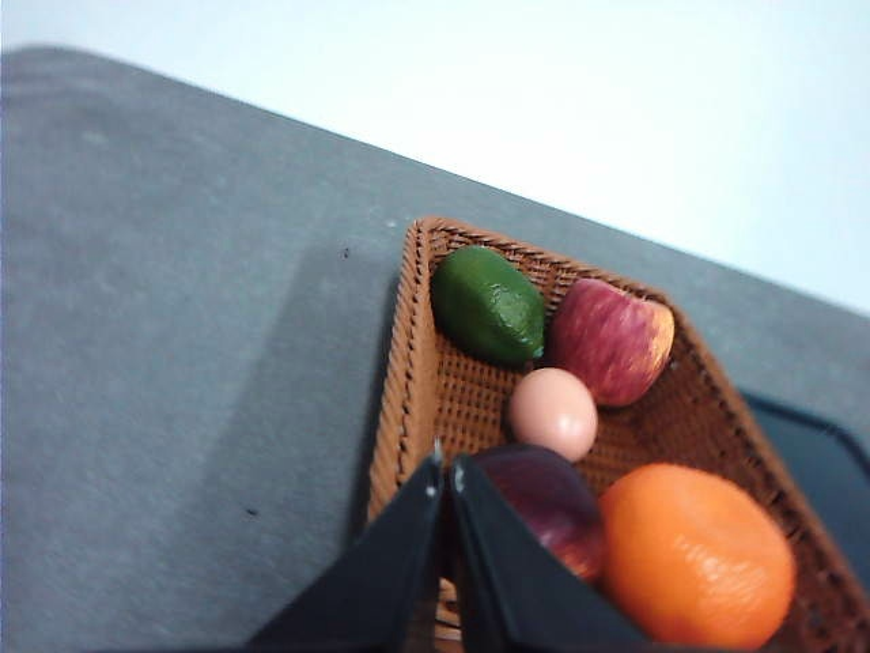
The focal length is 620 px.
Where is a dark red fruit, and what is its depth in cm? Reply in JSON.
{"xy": [549, 512], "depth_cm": 21.1}
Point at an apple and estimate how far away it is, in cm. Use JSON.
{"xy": [609, 340], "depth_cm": 34.8}
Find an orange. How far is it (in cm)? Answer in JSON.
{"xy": [698, 553], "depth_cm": 22.2}
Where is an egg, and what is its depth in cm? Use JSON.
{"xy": [552, 412], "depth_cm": 30.0}
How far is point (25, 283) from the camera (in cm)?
31.6
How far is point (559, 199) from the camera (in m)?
0.74
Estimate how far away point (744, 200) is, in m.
0.74
